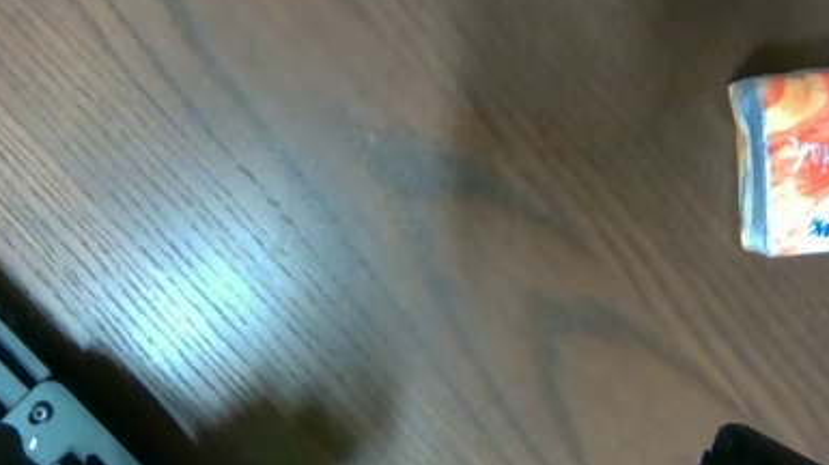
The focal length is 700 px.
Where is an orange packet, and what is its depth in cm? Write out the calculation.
Location: (810, 113)
Endpoints: (805, 73), (822, 251)
Size in pixels = √((822 − 805)² + (251 − 73)²) = 179 px
Actual size ≈ 7.1 cm
Distance = focal length × actual size / size in pixels = 700 × 7.1 / 179 = 27.8 cm
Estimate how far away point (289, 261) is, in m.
0.317
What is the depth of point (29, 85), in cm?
31.7
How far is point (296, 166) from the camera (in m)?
0.314
